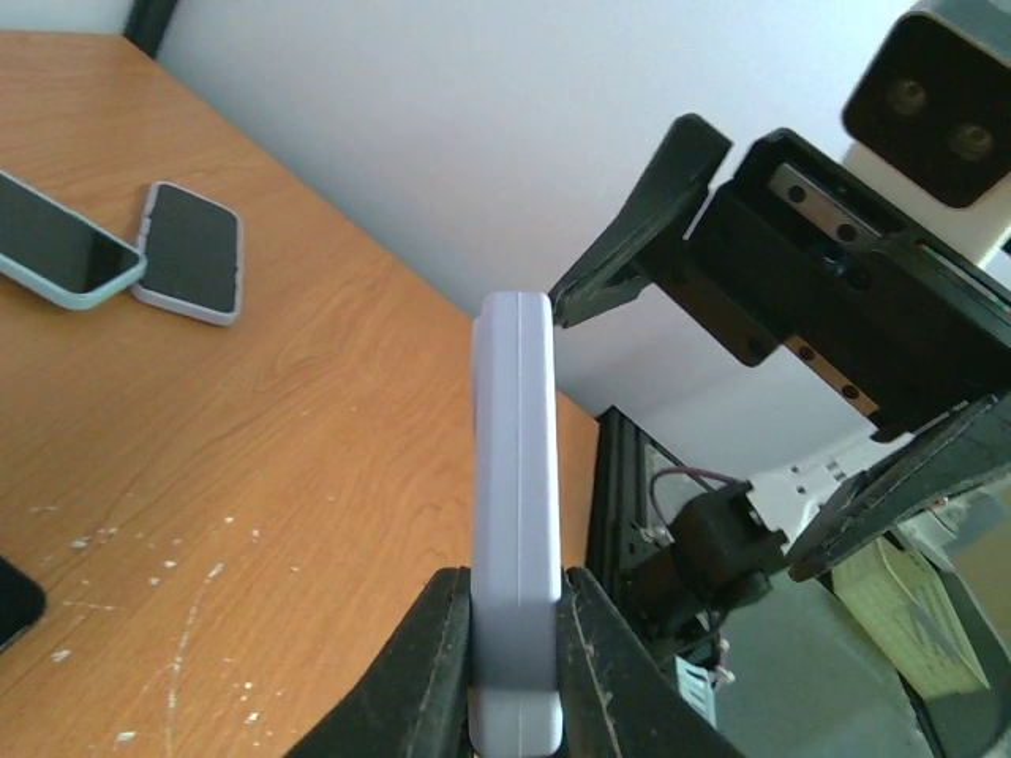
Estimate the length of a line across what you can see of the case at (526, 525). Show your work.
Physical size ≈ 1.2 cm
Opposite edges: (473, 525), (559, 525)
Size in the image = 559 - 473 = 86 px
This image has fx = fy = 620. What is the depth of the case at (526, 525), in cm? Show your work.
Depth = focal length · physical size / size in the image = 620 · 1.2 / 86 = 8.7 cm
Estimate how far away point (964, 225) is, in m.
0.17
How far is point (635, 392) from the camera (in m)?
0.83
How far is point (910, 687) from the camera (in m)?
0.85
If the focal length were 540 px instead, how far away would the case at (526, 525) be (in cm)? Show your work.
Depth = focal length · physical size / size in the image = 540 · 1.2 / 86 = 7.5 cm
